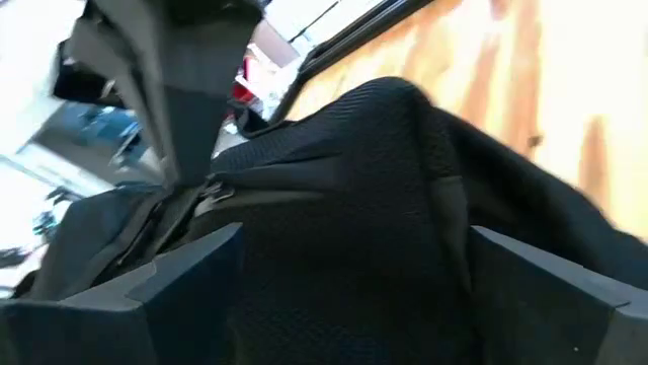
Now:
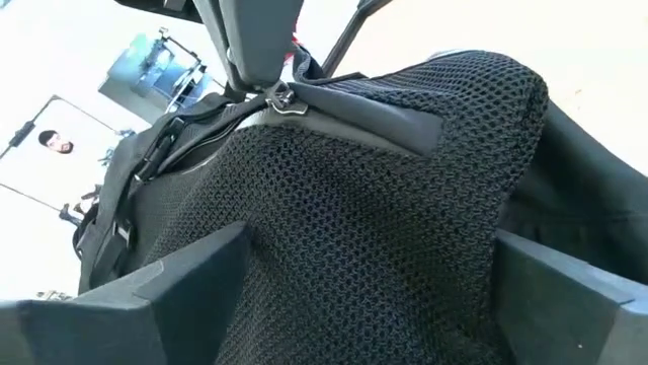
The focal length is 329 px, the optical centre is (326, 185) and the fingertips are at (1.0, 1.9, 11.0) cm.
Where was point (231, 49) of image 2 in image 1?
[166, 158]
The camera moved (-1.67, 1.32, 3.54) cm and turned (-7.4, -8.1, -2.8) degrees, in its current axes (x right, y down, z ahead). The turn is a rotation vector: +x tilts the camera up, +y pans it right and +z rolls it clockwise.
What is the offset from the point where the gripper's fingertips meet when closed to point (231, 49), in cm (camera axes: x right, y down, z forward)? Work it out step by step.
Match in image 1: (166, 158)
Lens distortion: small
Without the rotation = (166, 158) rotated by (7.4, 8.1, 2.8) degrees = (220, 111)
Shift in y = 111 - 49 = 62 px
Pixels from centre = 111 - 185 = -74 px
Depth = (focal length · move down - pixels from centre · move ahead) / shift = (329 · 1.32 - (-74) · 3.54) / 62 = (434.28 - (-261.96)) / 62 = 696.24 / 62 = 11.2 cm
Right of the camera = (x - centre x) · depth / focal length = (231 - 326) · 11.2 / 329 = -3.2 cm
Down from the camera = (y - centre y) · depth / focal length = (49 - 185) · 11.2 / 329 = -4.6 cm
From the fingertips = (right, down, depth) - fingertips = (-3.2, -4.6, 11.2) - (1.0, 1.9, 11.0) = (-4.2, -6.5, 0.2) cm
Would the fingertips close on that exact spot? no
